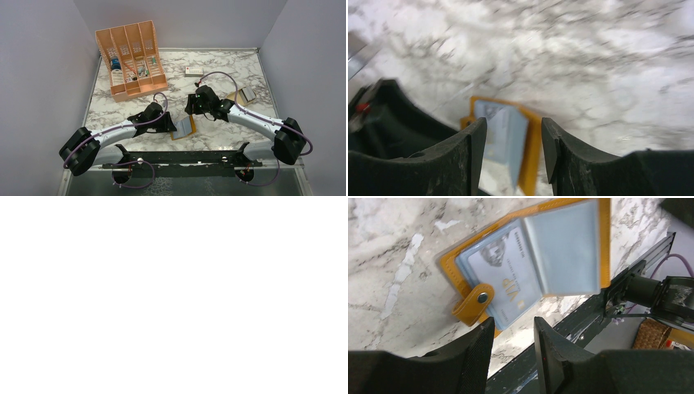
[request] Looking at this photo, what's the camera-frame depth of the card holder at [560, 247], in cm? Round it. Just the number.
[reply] 17
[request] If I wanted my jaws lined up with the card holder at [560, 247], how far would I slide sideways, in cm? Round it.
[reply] right: 4
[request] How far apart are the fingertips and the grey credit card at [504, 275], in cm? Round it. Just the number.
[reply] 4
